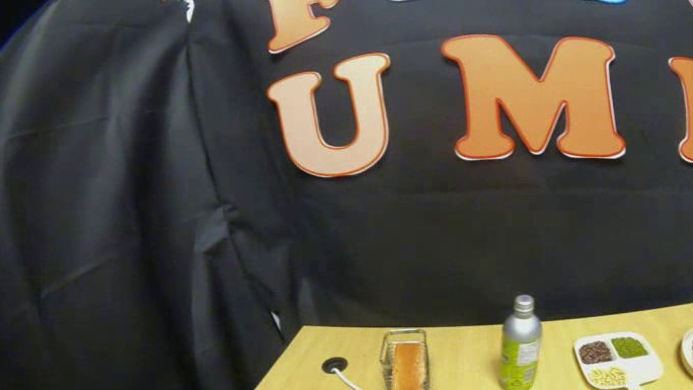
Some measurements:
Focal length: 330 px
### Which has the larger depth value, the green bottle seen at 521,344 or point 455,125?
Point 455,125

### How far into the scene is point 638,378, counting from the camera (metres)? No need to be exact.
0.30 metres

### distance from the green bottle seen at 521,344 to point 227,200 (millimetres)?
796 millimetres

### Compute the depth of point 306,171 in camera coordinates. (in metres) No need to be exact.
0.82 metres

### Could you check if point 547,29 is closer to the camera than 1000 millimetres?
Yes

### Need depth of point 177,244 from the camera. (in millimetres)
746 millimetres

